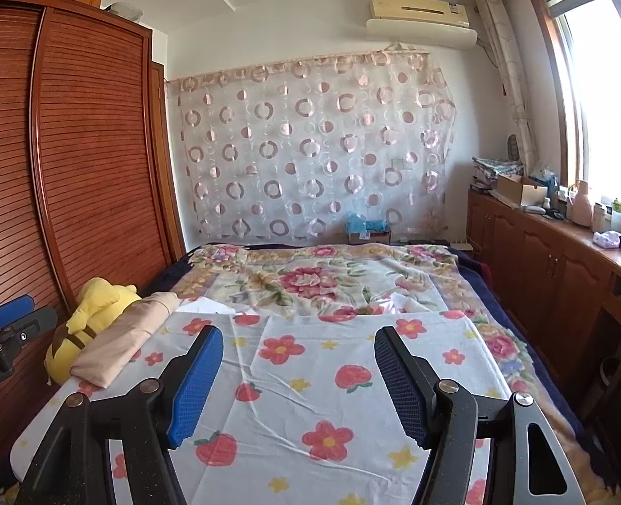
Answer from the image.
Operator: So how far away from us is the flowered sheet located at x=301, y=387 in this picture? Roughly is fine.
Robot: approx. 40 centimetres
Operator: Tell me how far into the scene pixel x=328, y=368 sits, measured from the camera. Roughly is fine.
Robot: approx. 43 centimetres
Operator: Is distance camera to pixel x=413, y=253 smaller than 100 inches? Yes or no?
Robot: yes
